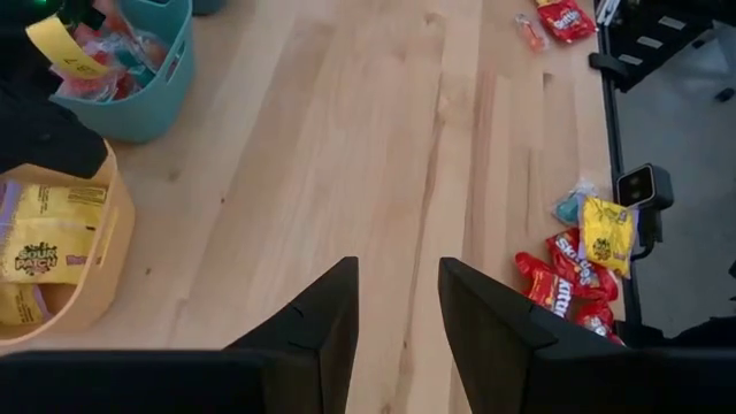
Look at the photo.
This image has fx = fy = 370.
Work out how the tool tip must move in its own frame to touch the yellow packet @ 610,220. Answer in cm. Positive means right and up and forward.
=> 24.7, -9.0, 27.7
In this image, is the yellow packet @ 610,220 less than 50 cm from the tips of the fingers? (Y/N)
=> Y.
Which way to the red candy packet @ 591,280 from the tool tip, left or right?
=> right
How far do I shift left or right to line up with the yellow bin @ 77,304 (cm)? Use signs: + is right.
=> -19.3
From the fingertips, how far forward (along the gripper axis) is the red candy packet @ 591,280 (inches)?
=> 9.3
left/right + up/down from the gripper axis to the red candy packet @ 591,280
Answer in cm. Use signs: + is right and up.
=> 21.5, -14.1
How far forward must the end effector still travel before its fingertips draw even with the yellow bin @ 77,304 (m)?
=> 0.099
